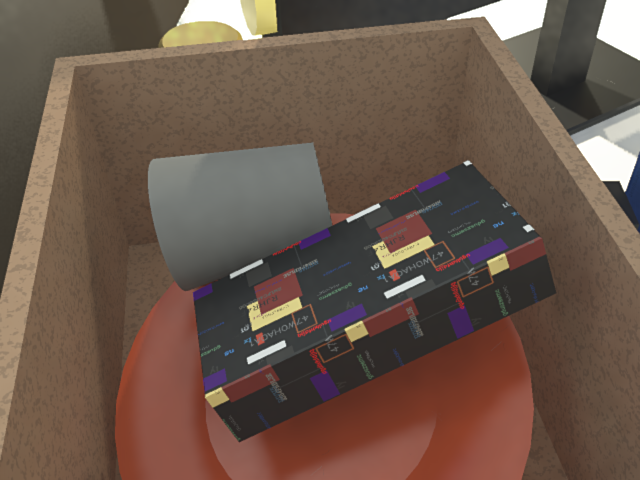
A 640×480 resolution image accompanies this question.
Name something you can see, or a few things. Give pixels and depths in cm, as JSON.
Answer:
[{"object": "box", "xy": [365, 298], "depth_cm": 33.5}]

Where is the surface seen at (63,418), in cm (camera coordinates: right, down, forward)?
(-12.5, 8.7, 34.3)

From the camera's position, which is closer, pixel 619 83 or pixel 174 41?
pixel 174 41

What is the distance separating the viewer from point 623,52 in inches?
30.38

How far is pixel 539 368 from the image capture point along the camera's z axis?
17.58 inches

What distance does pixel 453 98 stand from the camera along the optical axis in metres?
0.529

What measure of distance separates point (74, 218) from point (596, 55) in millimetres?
603

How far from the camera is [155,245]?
0.580 meters

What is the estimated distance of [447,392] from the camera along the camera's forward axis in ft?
1.286

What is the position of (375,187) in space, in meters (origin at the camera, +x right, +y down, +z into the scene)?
(0.046, -0.043, 0.578)

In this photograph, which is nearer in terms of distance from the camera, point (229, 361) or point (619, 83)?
point (229, 361)

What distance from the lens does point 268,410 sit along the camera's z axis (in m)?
0.340

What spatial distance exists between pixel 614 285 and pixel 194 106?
30.5cm

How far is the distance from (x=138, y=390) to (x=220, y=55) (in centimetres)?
22.7

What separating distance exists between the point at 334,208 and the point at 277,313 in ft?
0.807

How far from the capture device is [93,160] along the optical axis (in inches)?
19.12

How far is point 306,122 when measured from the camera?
524 millimetres

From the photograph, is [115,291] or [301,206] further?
[115,291]
